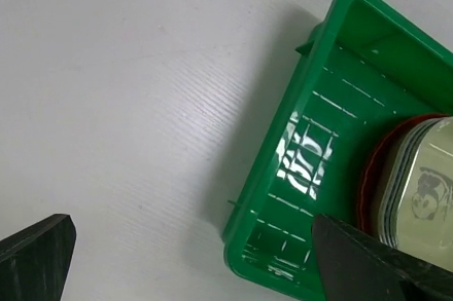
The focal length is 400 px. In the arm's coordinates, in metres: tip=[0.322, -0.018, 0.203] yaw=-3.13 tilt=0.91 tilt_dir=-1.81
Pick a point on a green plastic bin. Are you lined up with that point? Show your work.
Green plastic bin: at (370, 72)
Spot straight below the gripper: (131, 194)
Error right in the picture ≈ 0.229 m
Error up in the picture ≈ 0.112 m
Picture right, in the arm's axes = (cos(yaw), sin(yaw)) = (cos(-3.13), sin(-3.13)) = (-1.000, -0.012)
Picture up, in the arm's axes = (-sin(yaw), cos(yaw)) = (0.012, -1.000)
Move = error right × picture right + error up × picture up = 0.229 × (-1.000, -0.012) + 0.112 × (0.012, -1.000) = (-0.228, -0.115) m
Target = tip + move = (0.322, -0.018) + (-0.228, -0.115) = (0.094, -0.133) m
Length of the move = √((-0.228)² + (-0.115)²) = 0.255 m
Lined up (within 0.02 m)? 0.255 ≥ 0.02, so no
